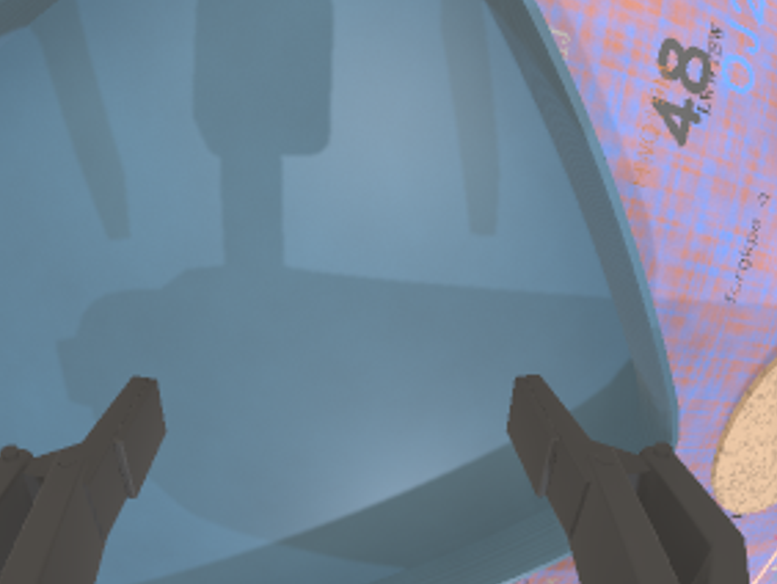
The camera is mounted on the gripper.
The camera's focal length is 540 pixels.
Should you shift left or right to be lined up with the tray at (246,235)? Left
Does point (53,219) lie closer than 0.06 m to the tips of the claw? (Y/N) N
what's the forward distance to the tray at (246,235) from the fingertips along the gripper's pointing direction 28 mm
